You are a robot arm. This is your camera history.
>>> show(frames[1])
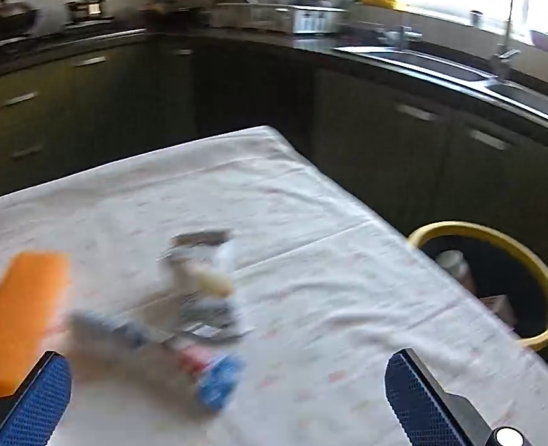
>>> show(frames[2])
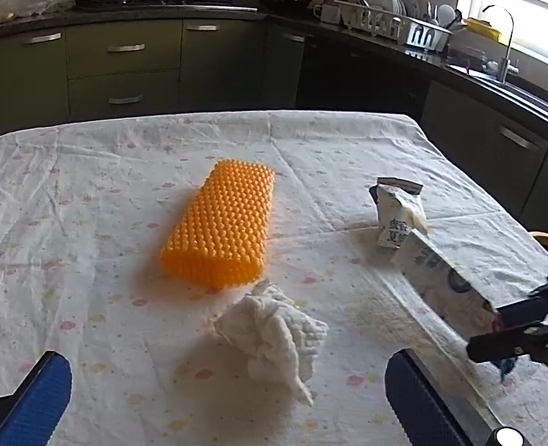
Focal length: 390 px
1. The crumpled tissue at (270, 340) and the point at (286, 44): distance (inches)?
About 61.1 inches, straight-line.
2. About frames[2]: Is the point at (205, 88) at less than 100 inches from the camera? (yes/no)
Yes.
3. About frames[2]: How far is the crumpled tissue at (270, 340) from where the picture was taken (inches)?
That's 7.2 inches.
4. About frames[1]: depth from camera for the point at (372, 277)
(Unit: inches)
13.6 inches or so.
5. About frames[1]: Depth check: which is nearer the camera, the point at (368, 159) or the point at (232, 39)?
Should be the point at (368, 159).
